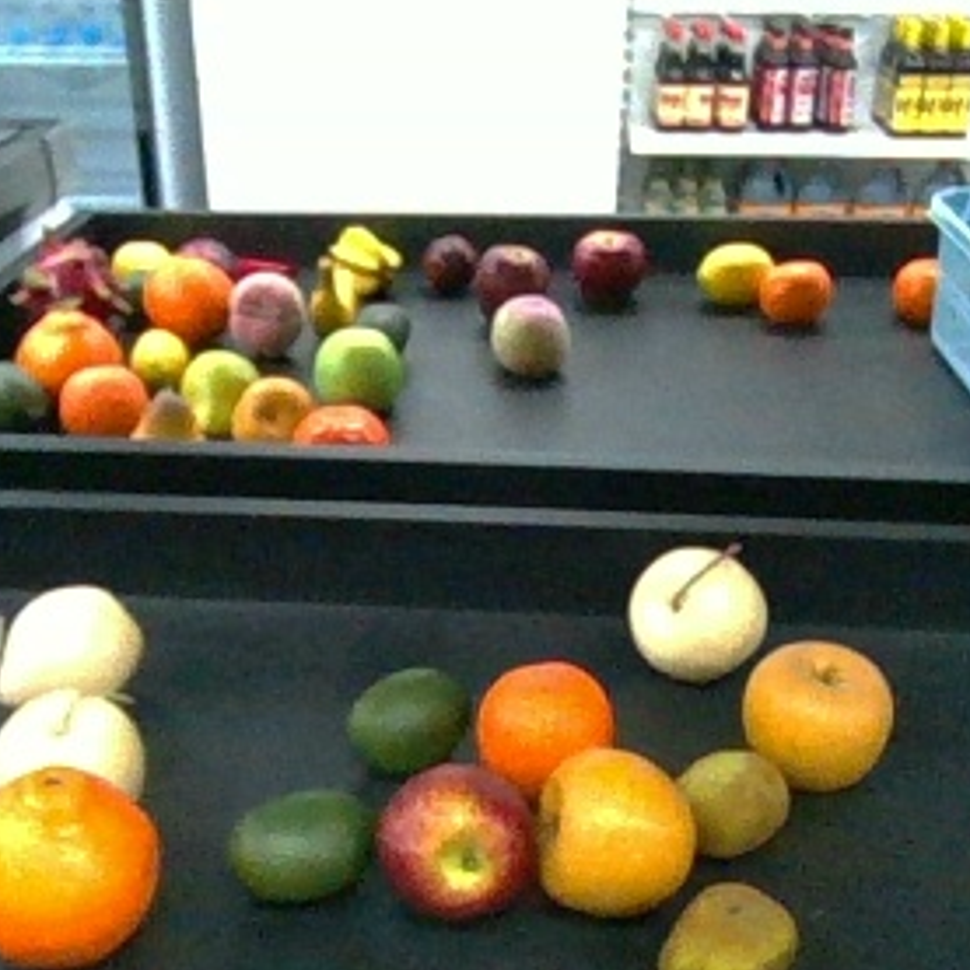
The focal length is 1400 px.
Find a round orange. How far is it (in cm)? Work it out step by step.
Location: (54, 852)
Edges: (59, 768), (59, 968)
Size in pixels = 968 - 768 = 200 px
True size ≈ 9.7 cm
Distance from the camera = focal length × true size / size in pixels = 1400 × 9.7 / 200 = 67.9 cm
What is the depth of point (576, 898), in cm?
71.6
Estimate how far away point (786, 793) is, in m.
0.776
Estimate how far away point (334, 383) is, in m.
1.382
